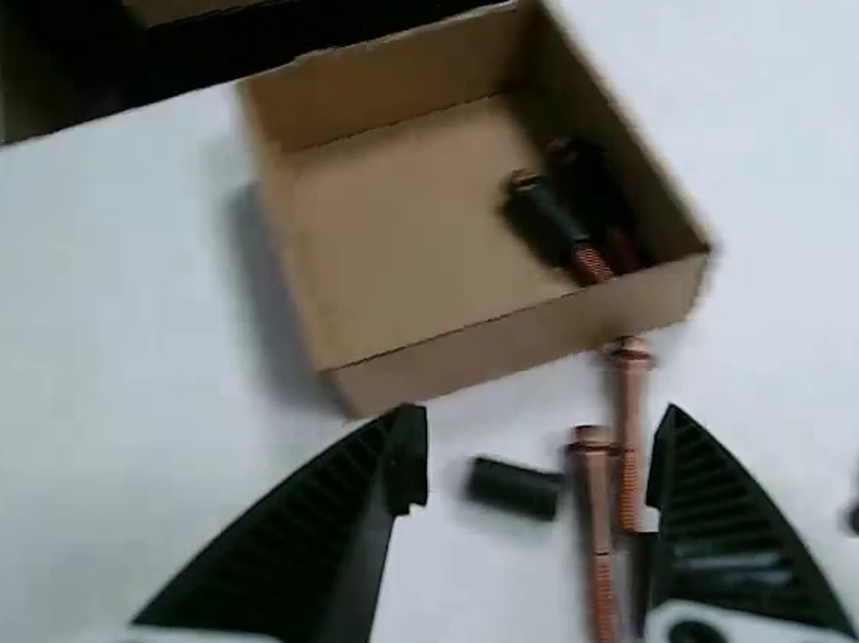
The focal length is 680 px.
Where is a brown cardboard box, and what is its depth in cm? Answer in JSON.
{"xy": [391, 140], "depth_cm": 35.1}
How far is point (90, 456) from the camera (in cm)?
28.1
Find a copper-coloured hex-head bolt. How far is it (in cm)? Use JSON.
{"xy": [634, 359], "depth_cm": 26.7}
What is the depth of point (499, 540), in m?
0.252
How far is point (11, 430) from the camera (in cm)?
28.9
